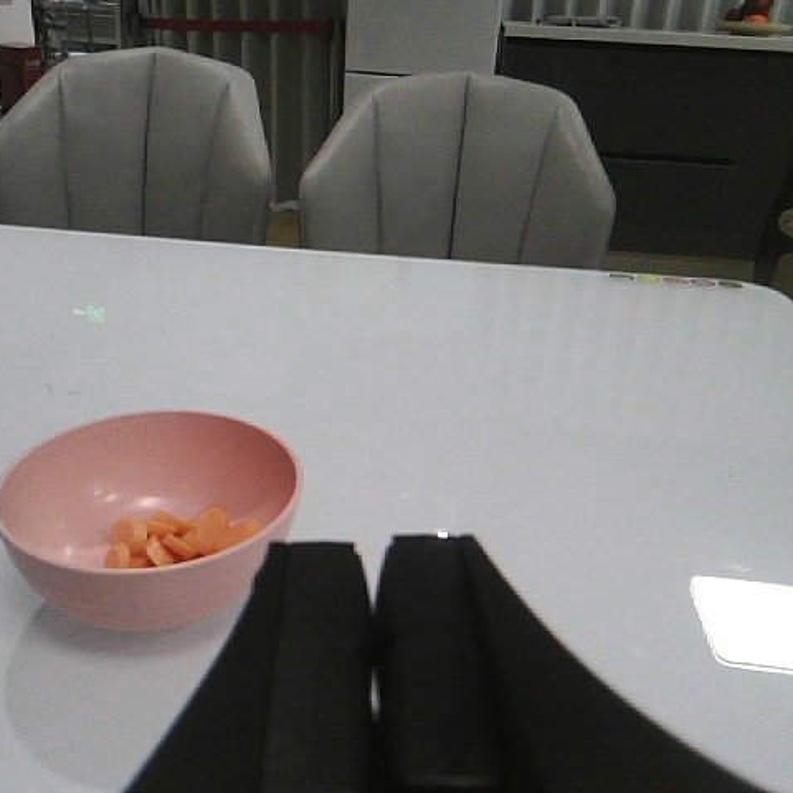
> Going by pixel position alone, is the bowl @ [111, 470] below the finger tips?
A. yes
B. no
B. no
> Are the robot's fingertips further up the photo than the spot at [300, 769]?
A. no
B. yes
B. yes
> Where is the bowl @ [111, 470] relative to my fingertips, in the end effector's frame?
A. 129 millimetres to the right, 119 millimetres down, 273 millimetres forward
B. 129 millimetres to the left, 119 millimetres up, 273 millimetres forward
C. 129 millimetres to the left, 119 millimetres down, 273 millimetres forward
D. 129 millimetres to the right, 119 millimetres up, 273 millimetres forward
C. 129 millimetres to the left, 119 millimetres down, 273 millimetres forward
